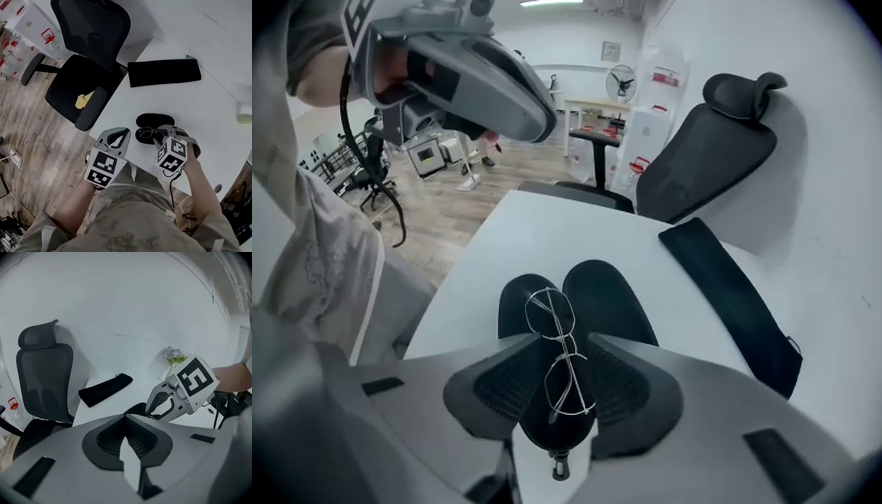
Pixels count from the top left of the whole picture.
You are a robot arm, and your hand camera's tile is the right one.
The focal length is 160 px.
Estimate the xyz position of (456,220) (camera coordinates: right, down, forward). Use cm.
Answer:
(-96.3, -27.9, 126.0)

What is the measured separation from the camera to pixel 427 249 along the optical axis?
1062 mm

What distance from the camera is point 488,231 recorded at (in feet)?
0.783

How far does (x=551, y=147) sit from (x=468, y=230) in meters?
1.846

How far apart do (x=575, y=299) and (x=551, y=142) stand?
2877 millimetres

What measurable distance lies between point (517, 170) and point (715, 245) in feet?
6.650

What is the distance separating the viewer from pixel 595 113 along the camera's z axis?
373.7 cm

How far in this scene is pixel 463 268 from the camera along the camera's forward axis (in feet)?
0.647

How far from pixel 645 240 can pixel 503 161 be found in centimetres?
225.0

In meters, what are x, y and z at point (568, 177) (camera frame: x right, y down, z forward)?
(0.012, -0.826, 1.748)

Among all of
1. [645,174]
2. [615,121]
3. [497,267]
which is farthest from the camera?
[615,121]

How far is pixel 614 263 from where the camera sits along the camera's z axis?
22.4 cm

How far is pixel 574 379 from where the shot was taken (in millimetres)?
125

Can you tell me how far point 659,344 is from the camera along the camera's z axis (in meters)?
0.162

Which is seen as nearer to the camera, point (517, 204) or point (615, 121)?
point (517, 204)

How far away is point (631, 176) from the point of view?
1.007 metres

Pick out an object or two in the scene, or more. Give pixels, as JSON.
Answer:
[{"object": "long black pouch", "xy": [734, 298]}, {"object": "open black glasses case", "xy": [604, 293]}]

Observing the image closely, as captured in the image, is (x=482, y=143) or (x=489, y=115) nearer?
(x=489, y=115)
